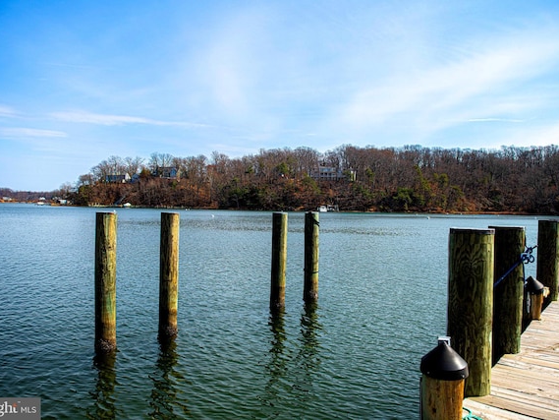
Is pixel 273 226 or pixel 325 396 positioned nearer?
pixel 325 396

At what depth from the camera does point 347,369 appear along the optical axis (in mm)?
9305

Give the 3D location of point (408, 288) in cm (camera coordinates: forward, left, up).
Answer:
(1785, -514, -314)

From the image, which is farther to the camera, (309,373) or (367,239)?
(367,239)

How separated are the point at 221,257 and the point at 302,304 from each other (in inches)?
481

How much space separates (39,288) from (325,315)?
409 inches

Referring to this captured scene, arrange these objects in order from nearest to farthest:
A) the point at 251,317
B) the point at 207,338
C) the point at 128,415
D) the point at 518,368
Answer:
the point at 518,368 < the point at 128,415 < the point at 207,338 < the point at 251,317

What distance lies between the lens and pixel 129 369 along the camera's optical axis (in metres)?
9.08

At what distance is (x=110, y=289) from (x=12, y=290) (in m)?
8.91

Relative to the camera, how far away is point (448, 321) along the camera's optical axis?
491cm

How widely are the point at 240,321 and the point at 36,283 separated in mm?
9240

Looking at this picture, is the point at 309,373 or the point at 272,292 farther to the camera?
the point at 272,292

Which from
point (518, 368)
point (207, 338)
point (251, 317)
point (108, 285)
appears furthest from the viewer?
point (251, 317)

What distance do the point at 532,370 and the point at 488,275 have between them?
2273 millimetres

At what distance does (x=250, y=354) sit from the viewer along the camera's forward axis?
399 inches

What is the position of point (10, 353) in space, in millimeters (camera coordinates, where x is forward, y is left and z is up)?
(9744, 5777, -3083)

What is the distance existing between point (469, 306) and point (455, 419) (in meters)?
1.25

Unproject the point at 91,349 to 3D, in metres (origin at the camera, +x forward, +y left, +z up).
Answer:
(10.12, 4.19, -3.12)

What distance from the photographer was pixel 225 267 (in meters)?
22.2

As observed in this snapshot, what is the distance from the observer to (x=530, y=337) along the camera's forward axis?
24.6 ft

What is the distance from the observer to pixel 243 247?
32.0m

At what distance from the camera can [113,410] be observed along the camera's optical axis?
750 centimetres

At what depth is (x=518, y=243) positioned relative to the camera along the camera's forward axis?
5836mm
